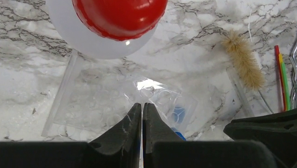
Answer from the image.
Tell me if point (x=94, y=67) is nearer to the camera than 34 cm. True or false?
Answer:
True
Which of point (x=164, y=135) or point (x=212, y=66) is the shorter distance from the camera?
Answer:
Point (x=164, y=135)
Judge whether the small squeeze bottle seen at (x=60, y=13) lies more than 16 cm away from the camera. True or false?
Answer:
False
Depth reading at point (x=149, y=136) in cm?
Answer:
Approximately 8.6 cm
